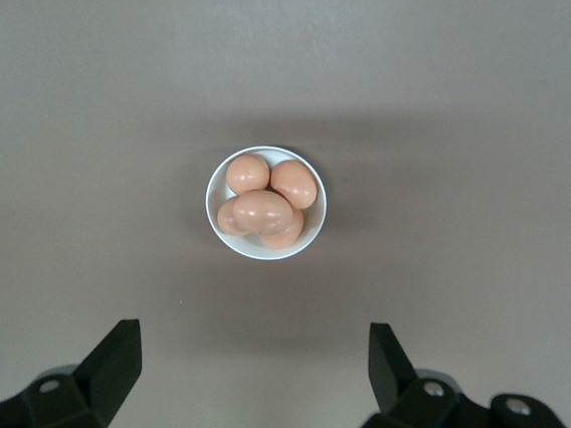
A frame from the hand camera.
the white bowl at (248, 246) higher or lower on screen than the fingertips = higher
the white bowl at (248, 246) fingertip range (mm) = 243
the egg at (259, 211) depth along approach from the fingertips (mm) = 195
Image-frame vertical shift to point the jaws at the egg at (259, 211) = up
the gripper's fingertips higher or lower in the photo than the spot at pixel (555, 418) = higher
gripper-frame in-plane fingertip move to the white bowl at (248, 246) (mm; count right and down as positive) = [-24, 29]
